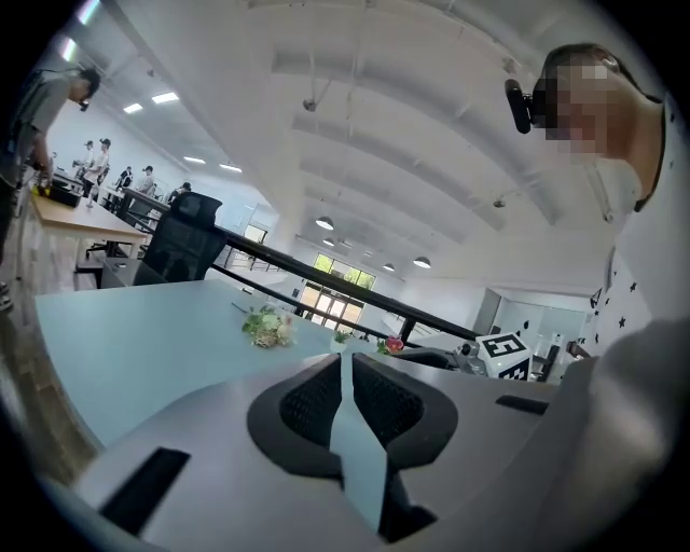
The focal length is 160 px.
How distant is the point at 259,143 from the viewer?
2299 mm

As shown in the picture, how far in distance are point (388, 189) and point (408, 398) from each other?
4.573 meters

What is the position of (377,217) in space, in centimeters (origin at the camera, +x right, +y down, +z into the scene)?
(105.4, -191.2, 524.6)

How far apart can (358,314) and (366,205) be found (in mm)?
4860

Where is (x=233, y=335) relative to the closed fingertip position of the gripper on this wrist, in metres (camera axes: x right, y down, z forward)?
(-0.333, 0.124, 0.289)

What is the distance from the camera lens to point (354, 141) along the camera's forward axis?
2821 millimetres

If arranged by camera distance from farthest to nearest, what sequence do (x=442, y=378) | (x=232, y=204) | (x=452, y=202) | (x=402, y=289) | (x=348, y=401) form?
(x=402, y=289) → (x=232, y=204) → (x=452, y=202) → (x=348, y=401) → (x=442, y=378)

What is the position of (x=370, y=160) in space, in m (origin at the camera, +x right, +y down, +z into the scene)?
(0.536, -2.560, 3.201)

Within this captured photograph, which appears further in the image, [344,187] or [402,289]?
[402,289]

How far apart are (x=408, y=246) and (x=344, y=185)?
3.548m

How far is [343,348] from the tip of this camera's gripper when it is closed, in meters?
0.513

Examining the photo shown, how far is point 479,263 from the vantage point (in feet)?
13.076

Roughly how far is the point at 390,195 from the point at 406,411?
473.0 centimetres

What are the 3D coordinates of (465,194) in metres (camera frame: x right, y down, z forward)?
(2.670, -1.794, 2.981)

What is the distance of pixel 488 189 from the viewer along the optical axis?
95.43 inches

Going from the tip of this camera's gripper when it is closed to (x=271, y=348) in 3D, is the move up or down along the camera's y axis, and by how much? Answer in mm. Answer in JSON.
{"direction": "down", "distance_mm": 166}

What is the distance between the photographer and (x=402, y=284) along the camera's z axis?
6837mm

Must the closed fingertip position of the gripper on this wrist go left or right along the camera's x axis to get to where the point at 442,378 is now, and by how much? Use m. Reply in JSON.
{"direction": "right", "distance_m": 0.040}

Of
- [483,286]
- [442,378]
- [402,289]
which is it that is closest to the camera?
[442,378]

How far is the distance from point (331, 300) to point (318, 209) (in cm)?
399.7

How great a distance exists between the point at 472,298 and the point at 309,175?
598.4 centimetres

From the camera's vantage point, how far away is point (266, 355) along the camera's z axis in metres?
0.392

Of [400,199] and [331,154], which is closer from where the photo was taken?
[331,154]

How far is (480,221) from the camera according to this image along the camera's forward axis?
337.9 centimetres

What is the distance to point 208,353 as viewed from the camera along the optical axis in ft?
0.939

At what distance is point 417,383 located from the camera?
0.215ft

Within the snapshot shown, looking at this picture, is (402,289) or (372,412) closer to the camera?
(372,412)
